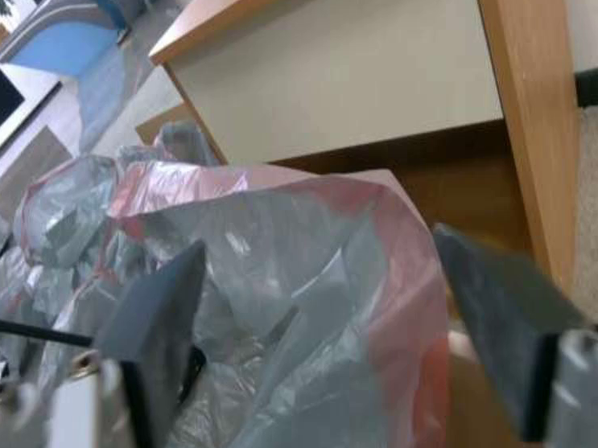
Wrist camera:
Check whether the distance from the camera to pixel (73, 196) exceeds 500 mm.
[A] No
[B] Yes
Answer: B
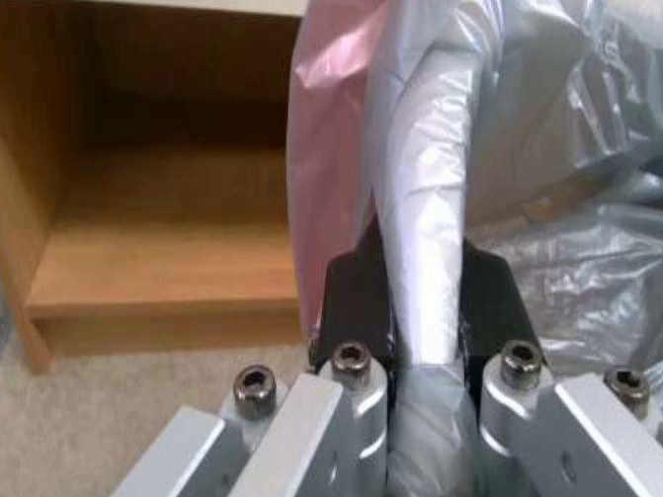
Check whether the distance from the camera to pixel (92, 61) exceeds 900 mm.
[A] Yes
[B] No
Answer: B
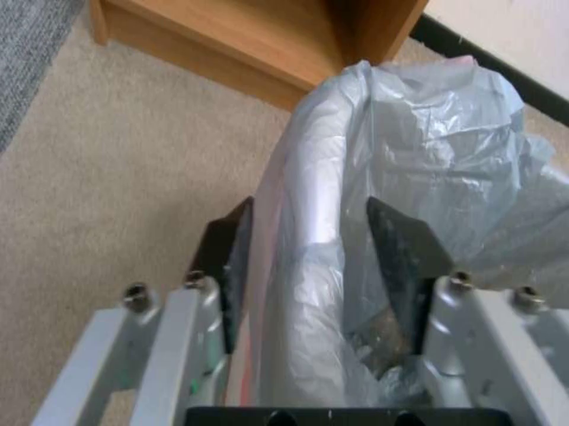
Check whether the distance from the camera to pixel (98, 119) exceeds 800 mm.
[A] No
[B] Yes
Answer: A
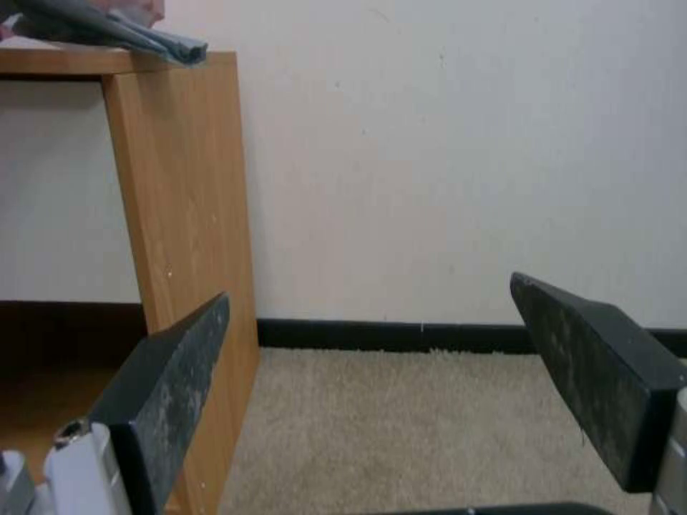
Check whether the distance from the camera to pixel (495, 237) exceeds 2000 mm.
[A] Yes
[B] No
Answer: B
